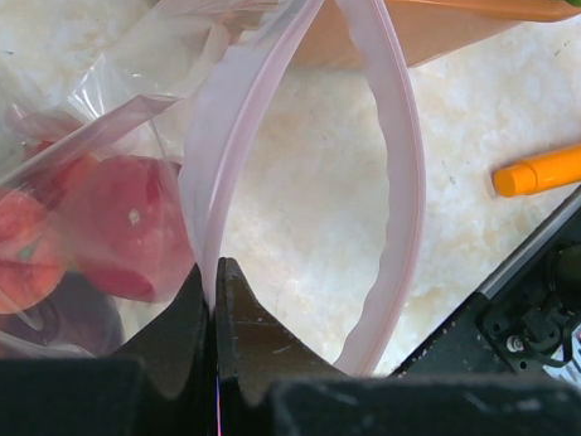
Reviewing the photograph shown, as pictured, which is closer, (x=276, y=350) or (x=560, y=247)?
(x=276, y=350)

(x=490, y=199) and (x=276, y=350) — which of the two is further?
(x=490, y=199)

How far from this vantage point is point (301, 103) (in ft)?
1.422

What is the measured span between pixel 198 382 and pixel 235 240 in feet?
1.092

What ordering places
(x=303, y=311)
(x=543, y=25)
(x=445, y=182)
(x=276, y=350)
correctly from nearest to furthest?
(x=276, y=350) → (x=303, y=311) → (x=445, y=182) → (x=543, y=25)

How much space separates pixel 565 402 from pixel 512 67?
54.0 centimetres

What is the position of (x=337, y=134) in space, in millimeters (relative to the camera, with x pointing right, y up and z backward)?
(36, 67, -444)

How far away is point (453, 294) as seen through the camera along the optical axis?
0.478 m

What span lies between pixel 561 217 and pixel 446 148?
0.129 meters

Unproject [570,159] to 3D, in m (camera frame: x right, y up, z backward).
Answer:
(0.238, 0.051, -0.501)

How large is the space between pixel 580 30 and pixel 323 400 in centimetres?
62.4

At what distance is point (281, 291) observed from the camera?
0.416m

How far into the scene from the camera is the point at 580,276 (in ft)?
1.544

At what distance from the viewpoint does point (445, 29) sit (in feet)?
1.066

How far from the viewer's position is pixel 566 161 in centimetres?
49.9

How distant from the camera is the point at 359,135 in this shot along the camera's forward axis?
452mm

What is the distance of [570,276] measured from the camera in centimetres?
47.9

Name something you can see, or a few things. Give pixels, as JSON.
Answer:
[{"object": "zip-top bag", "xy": [90, 150]}]
